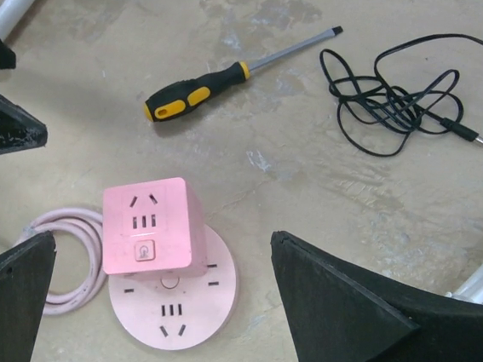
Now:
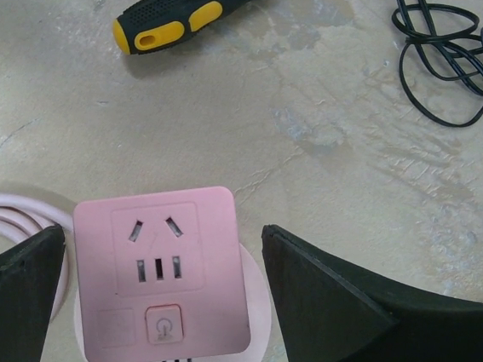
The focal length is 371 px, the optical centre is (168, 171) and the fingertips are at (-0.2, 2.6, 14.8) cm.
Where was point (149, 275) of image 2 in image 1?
[138, 225]
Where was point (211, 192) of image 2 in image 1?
[174, 180]
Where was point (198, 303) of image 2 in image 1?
[163, 239]
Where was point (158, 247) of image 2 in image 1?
[144, 210]
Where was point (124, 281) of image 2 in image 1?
[125, 228]
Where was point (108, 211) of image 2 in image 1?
[120, 192]
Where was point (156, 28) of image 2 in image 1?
[167, 105]
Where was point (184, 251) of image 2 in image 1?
[157, 212]
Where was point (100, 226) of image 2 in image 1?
[116, 199]
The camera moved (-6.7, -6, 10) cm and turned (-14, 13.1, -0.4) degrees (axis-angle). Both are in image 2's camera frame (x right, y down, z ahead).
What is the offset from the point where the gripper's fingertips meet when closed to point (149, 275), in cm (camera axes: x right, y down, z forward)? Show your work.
Same point in image 1: (138, 225)
Lens distortion: small
Corrected for the turn = (138, 225) rotated by (14, -13.1, 0.4) degrees = (49, 133)
Shift in y = 133 - 275 = -142 px
Pixels from centre = 133 - 171 = -38 px
Depth = (focal length · move down - pixels from centre · move ahead) / shift = (371 · (-6) - (-38) · 10) / (-142) = (-2226 - (-380)) / (-142) = -1846 / (-142) = 13.0 cm
Right of the camera = (x - centre x) · depth / focal length = (149 - 168) · 13.0 / 371 = -0.7 cm
Down from the camera = (y - centre y) · depth / focal length = (275 - 171) · 13.0 / 371 = 3.6 cm
From the fingertips = (right, down, depth) - fingertips = (-0.7, 3.6, 13.0) - (-0.2, 2.6, 14.8) = (-0.5, 1.0, -1.8) cm
Between the fingers? yes
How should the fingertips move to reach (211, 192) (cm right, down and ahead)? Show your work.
Same point in image 1: (174, 180)
Lens distortion: small
Corrected for the turn = (174, 180) rotated by (14, -13.1, 0.4) degrees = (87, 86)
Shift in x = 87 - 211 = -124 px
Pixels from centre = 87 - 168 = -81 px
Depth = (focal length · move right - pixels from centre · move ahead) / shift = (371 · (-6.7) - (-81) · 10) / (-124) = (-2485.7 - (-810)) / (-124) = -1675.7 / (-124) = 13.5 cm
Right of the camera = (x - centre x) · depth / focal length = (211 - 168) · 13.5 / 371 = 1.6 cm
Down from the camera = (y - centre y) · depth / focal length = (192 - 171) · 13.5 / 371 = 0.8 cm
From the fingertips = (right, down, depth) - fingertips = (1.6, 0.8, 13.5) - (-0.2, 2.6, 14.8) = (1.8, -1.8, -1.3) cm
Between the fingers? no
